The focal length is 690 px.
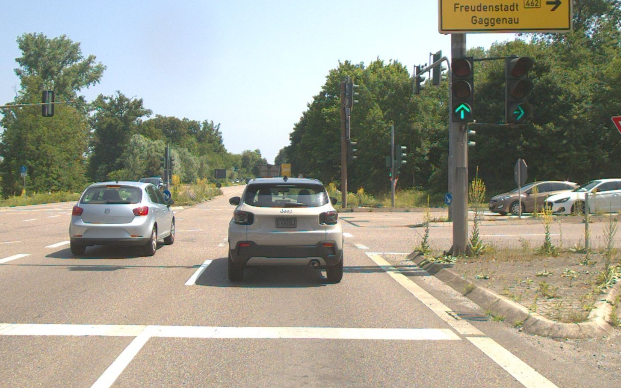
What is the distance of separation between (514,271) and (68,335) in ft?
22.6

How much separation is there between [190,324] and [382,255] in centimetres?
743

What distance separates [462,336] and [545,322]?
0.86 metres

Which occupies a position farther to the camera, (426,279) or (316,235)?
(426,279)

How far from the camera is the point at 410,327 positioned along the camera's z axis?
7.35 metres

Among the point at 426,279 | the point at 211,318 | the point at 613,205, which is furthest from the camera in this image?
the point at 613,205

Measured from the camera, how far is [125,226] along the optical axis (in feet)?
42.2

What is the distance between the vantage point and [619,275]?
32.9 ft

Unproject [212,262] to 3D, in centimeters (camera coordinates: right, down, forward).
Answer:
(-183, 122, 1291)

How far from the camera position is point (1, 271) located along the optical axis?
11.2 metres

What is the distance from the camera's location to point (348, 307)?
27.8ft

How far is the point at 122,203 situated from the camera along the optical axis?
13.0 metres

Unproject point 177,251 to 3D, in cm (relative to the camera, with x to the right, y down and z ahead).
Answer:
(-290, 119, 1499)

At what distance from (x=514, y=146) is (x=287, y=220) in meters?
43.5

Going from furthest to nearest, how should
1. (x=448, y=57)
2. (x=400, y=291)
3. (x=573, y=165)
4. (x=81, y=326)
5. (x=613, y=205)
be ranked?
(x=573, y=165), (x=613, y=205), (x=448, y=57), (x=400, y=291), (x=81, y=326)

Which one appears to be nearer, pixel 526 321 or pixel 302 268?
pixel 526 321

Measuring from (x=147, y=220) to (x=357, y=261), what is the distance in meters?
4.12

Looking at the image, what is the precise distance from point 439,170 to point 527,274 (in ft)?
151

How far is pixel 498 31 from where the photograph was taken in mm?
12585

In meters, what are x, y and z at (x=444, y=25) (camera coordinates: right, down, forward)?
(2.42, -2.92, 12.52)

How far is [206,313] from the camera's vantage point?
26.0 ft

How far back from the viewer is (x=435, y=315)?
8006 mm

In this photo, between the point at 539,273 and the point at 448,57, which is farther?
the point at 448,57
